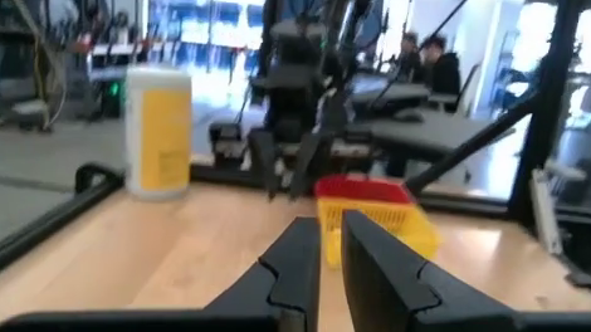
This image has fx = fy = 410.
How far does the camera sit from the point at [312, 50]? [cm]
45.0 centimetres.
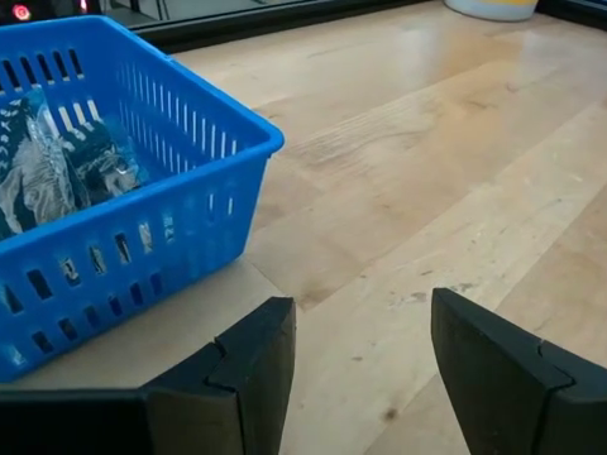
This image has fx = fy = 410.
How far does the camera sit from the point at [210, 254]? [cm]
15.6 centimetres.
